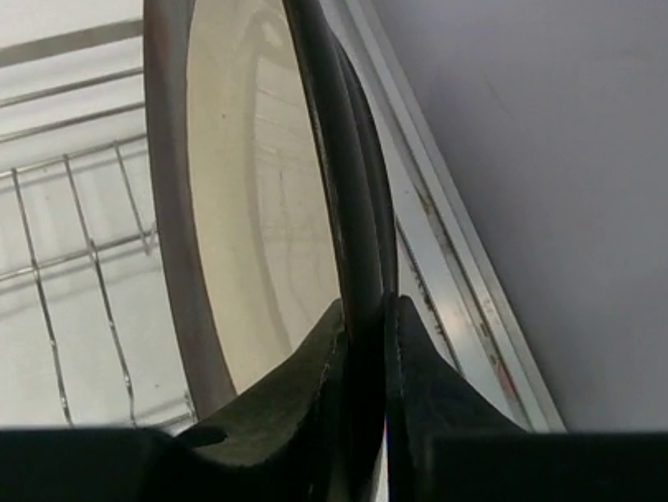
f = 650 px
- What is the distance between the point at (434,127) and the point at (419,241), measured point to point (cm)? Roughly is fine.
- 8 centimeters
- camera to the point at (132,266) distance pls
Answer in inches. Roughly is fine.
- 16 inches or so.
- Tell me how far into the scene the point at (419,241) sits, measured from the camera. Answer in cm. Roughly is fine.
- 44 centimeters, roughly.
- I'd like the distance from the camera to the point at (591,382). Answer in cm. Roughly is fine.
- It's about 37 centimeters away.
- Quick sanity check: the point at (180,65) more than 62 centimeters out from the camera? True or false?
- false
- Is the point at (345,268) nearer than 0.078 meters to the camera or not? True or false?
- false
